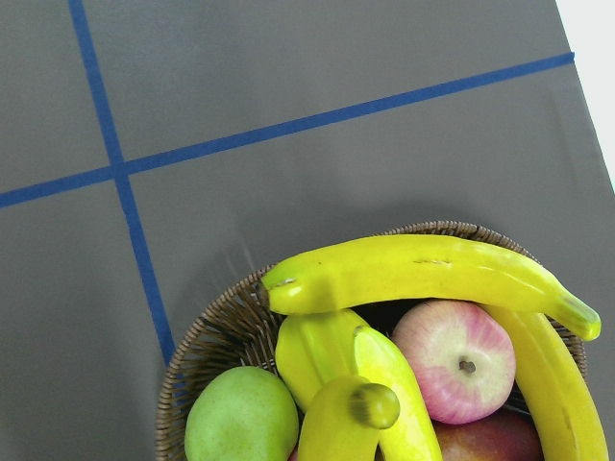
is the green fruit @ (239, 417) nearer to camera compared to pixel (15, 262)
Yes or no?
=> yes
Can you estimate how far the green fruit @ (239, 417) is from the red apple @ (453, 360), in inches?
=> 5.3 inches
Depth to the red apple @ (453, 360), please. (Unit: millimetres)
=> 276 millimetres
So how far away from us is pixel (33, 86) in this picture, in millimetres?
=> 318 millimetres
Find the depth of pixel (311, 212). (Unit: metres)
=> 0.346 metres
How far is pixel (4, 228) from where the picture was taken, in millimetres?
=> 309 millimetres
